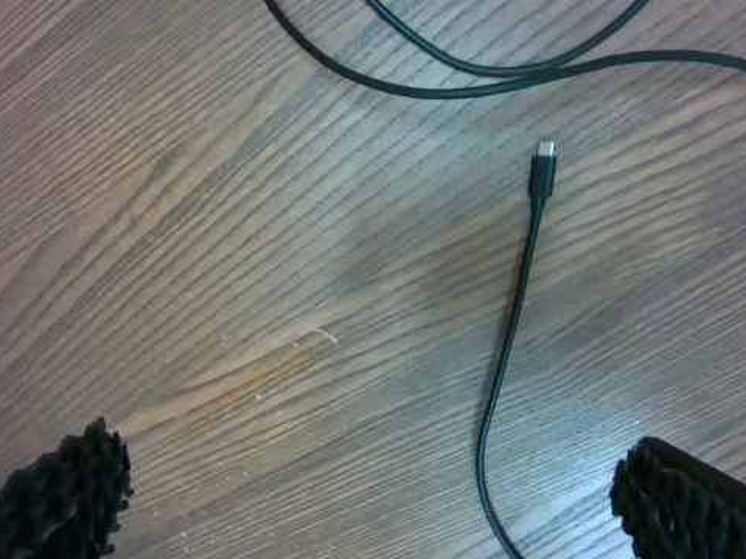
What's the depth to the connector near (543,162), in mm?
roughly 254mm
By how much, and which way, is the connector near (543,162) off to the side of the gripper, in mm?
right: 78mm
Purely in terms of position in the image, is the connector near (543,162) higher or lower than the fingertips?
higher
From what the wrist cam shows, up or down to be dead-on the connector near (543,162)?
up
